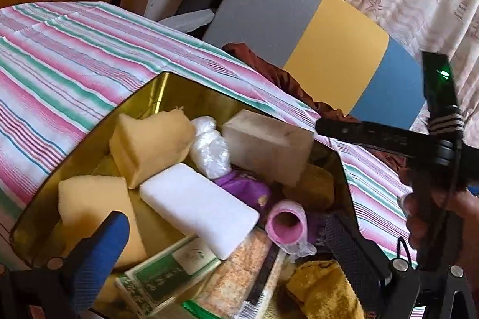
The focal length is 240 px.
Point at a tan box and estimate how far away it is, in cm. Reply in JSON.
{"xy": [267, 146], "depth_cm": 24.9}
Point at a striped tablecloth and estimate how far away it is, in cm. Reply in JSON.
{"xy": [37, 75], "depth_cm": 25.4}
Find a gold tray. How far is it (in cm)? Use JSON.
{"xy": [167, 90], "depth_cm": 31.1}
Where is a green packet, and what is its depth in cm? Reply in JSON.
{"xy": [167, 278], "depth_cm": 13.2}
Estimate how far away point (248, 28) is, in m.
0.939
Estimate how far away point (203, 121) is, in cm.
26.2
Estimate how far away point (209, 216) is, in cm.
19.0
